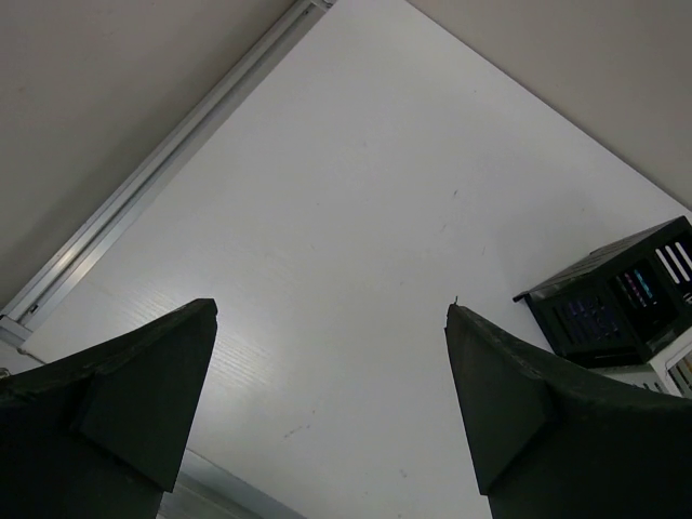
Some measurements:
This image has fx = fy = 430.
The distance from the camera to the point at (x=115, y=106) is 16.4in.
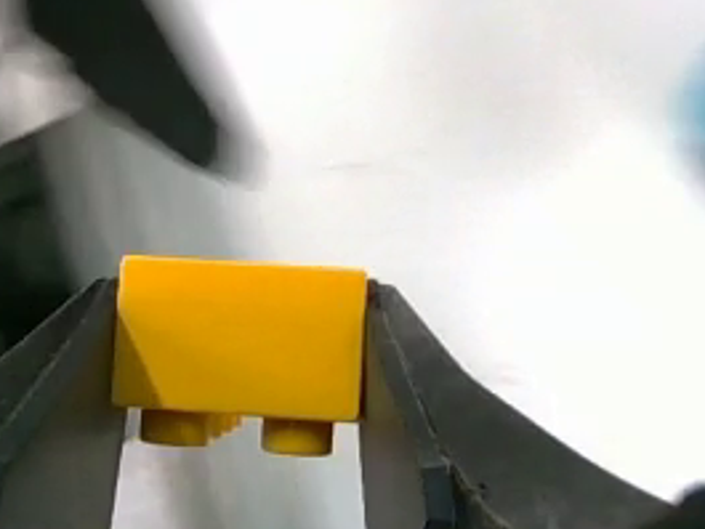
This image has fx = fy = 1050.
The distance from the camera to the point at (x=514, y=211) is 17.9in.
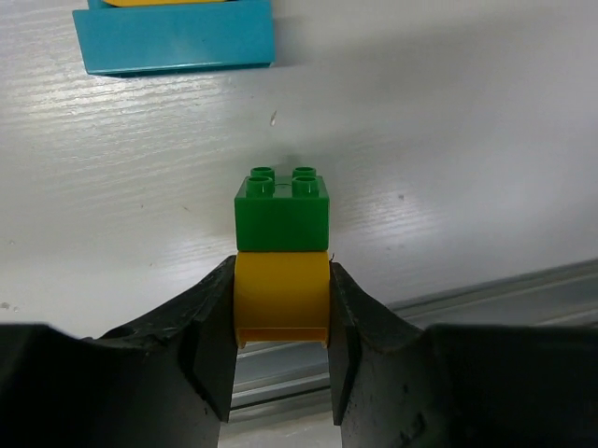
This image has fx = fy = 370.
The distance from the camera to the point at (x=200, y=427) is 3.4in.
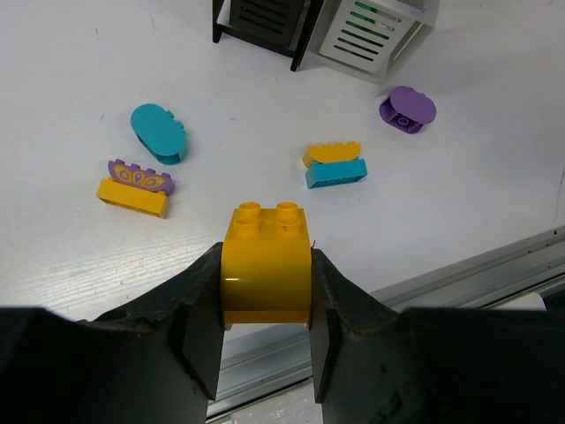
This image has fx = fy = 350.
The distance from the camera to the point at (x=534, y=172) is 18.9in.
